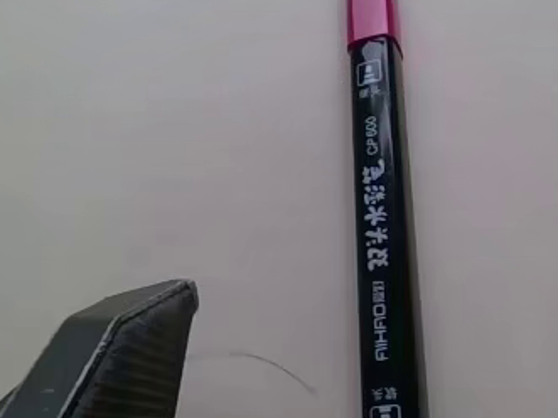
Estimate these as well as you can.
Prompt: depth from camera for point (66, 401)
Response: 64 mm.

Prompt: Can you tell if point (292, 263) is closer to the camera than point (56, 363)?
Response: Nope.

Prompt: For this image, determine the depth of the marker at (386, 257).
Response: 120 mm.

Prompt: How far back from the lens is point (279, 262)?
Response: 131 mm.

